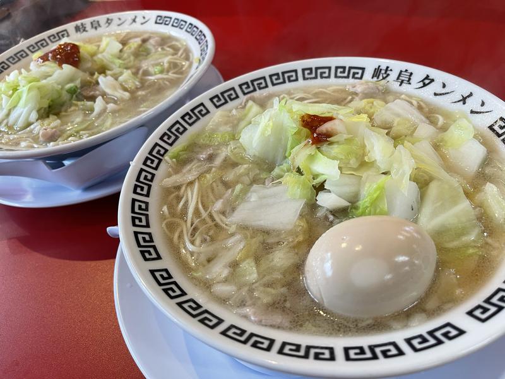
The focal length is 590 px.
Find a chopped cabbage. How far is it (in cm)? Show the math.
Pixel: (267, 208)
Edges: (231, 214), (303, 204)
Apparent size = √((303 - 231)² + (214 - 204)²) = 73 px
True size ≈ 3.5 cm
Distance from the camera = focal length × true size / apparent size = 590 × 3.5 / 73 = 28.3 cm
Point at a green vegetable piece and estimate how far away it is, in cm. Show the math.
Pixel: (449, 215)
Edges: (428, 184), (468, 246)
Apparent size = √((468 - 428)² + (246 - 184)²) = 74 px
True size ≈ 3.3 cm
Distance from the camera = focal length × true size / apparent size = 590 × 3.3 / 74 = 26.3 cm
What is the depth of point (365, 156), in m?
0.284
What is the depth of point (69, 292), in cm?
32.2
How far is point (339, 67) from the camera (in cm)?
36.7
